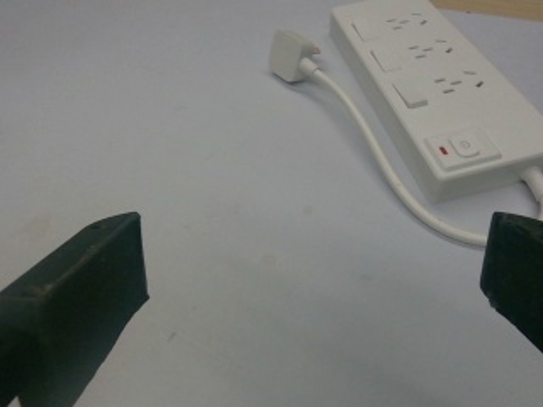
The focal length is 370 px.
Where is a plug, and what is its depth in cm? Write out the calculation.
Position in the image: (294, 50)
Edge pixels: (280, 76), (301, 35)
Size in the image = √((301 - 280)² + (76 - 35)²) = 46 px
Real size ≈ 3.8 cm
Depth = focal length × real size / size in the image = 370 × 3.8 / 46 = 30.6 cm
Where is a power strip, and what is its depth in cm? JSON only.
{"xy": [472, 134], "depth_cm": 23.2}
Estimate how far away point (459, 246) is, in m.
0.22
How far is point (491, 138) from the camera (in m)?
0.23
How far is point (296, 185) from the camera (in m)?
0.26
